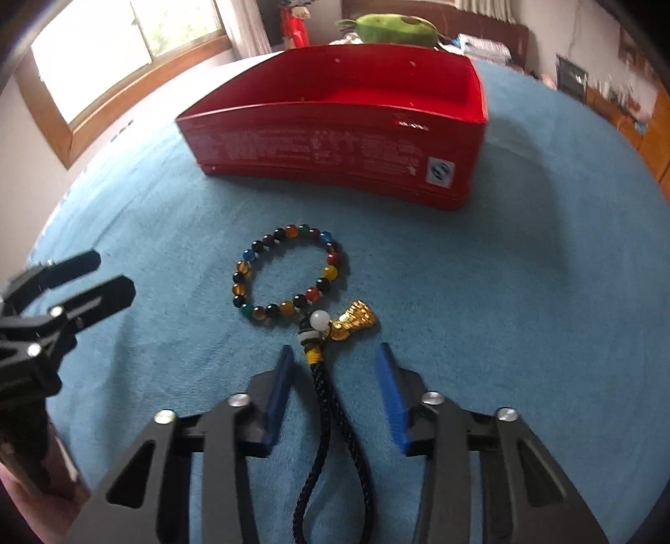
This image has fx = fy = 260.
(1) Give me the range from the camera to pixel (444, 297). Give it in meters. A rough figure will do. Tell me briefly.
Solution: About 0.13 m.
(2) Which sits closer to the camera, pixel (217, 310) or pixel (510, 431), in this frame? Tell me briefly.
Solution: Pixel (510, 431) is closest.
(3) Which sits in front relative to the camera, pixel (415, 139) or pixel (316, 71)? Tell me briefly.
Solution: Pixel (415, 139) is nearer.
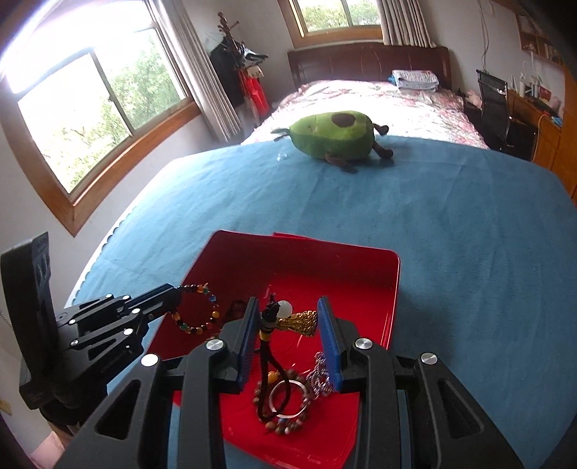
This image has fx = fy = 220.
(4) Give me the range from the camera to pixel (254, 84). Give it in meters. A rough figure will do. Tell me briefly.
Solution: About 1.78 m.
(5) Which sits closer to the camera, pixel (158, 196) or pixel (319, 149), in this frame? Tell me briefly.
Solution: Pixel (319, 149) is closest.
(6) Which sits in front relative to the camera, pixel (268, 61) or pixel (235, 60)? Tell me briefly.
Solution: Pixel (235, 60) is nearer.
